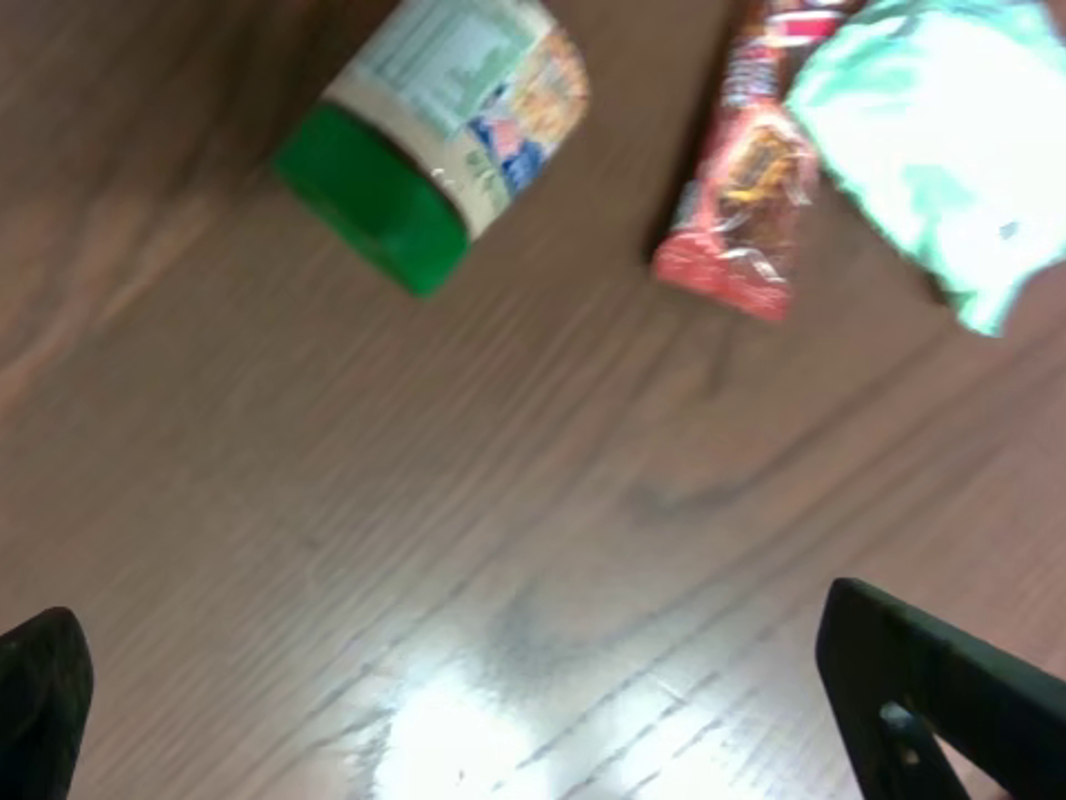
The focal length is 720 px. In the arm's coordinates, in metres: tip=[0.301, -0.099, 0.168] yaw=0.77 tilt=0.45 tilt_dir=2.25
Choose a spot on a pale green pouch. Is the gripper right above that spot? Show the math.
Pale green pouch: pixel (944, 101)
Spot straight below the gripper: (419, 498)
Error right in the image ≈ 0.177 m
Error up in the image ≈ 0.139 m
Image right, in the arm's axes = (cos(yaw), sin(yaw)) = (cos(0.77), sin(0.77)) = (0.718, 0.696)
Image up, in the arm's axes = (-sin(yaw), cos(yaw)) = (-0.696, 0.718)
Move = error right × image right + error up × image up = 0.177 × (0.718, 0.696) + 0.139 × (-0.696, 0.718) = (0.030, 0.223) m
Goal = tip + move = (0.301, -0.099) + (0.030, 0.223) = (0.331, 0.124) m
Length of the move = √(0.030² + 0.223²) = 0.225 m
Lined up (within 0.02 m)? 0.225 ≥ 0.02, so no
